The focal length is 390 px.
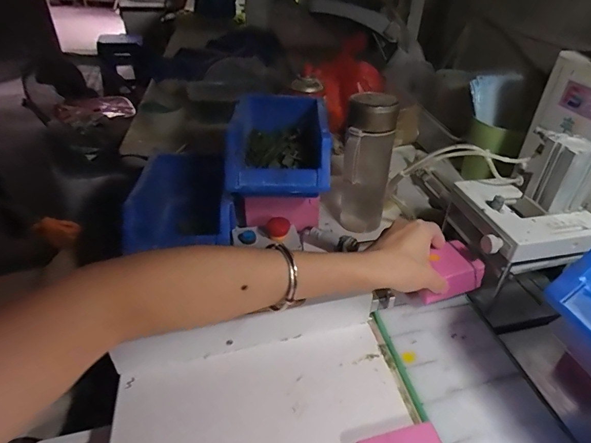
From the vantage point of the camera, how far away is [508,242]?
0.380 m

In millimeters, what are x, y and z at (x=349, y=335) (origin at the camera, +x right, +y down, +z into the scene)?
(59, 124, 417)

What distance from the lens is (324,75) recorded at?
741mm

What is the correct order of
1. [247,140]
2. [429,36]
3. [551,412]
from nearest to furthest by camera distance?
[551,412]
[247,140]
[429,36]

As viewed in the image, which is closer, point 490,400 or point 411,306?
point 490,400

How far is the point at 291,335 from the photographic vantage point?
1.359 feet

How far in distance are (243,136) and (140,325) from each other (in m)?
0.299

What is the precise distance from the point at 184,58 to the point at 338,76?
568mm

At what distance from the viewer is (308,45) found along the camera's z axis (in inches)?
40.26

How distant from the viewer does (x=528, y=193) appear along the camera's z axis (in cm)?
43.3

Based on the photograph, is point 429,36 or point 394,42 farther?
point 429,36

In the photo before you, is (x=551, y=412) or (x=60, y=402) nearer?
(x=551, y=412)

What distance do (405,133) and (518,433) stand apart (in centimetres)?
54.3

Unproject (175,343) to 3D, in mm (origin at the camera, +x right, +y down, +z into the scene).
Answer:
(-118, 122, 402)

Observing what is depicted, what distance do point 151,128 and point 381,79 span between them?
18.95 inches

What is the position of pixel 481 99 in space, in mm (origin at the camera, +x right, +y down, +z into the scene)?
(309, -203, 616)

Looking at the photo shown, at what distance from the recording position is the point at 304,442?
331mm

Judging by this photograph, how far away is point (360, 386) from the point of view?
0.368m

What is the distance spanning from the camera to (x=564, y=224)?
394 millimetres

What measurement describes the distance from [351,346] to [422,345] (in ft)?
0.245

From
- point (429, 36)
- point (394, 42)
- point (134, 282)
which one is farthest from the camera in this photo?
point (429, 36)

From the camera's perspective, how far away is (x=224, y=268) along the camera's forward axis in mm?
288

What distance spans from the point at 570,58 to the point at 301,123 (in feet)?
1.134
